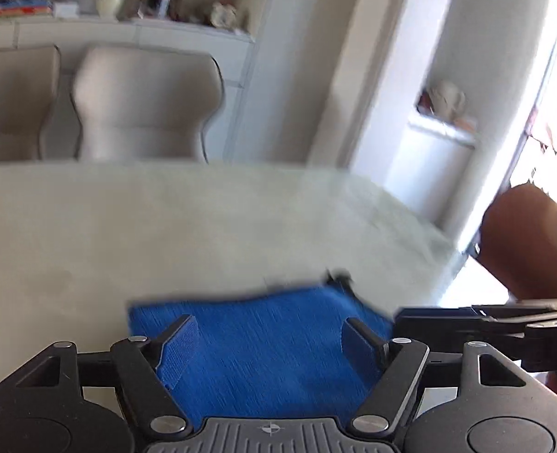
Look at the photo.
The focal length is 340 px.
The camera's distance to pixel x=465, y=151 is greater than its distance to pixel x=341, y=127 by 2.3 feet.
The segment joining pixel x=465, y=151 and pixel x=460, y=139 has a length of 0.5 feet.
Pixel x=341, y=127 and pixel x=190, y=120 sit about 2.1 feet from each other.
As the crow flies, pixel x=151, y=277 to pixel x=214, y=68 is 2.9 feet.
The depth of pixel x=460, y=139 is 6.5 feet.
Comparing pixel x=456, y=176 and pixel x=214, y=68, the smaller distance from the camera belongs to pixel x=214, y=68.
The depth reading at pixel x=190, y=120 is 3.3 feet.
